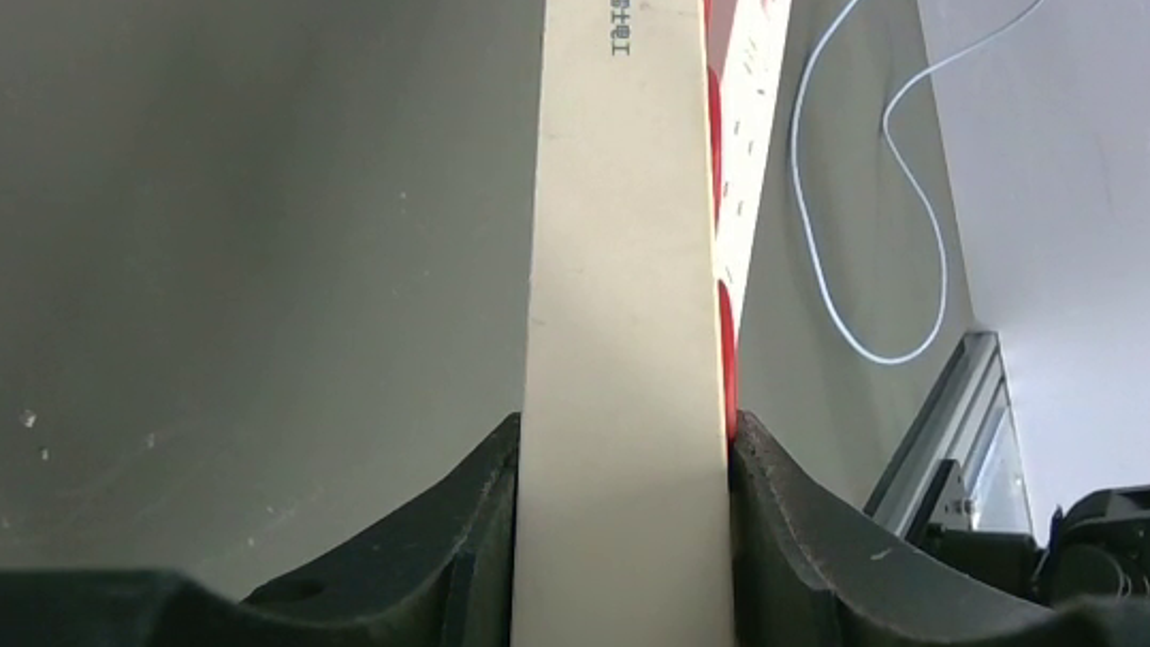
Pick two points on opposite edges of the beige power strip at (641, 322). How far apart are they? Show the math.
Physical size ≈ 2.7 cm
Edge pixels: (530, 322), (717, 322)
Size in pixels = 717 - 530 = 187 px
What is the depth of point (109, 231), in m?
0.16
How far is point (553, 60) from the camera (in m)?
0.14
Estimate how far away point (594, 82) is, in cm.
14.1
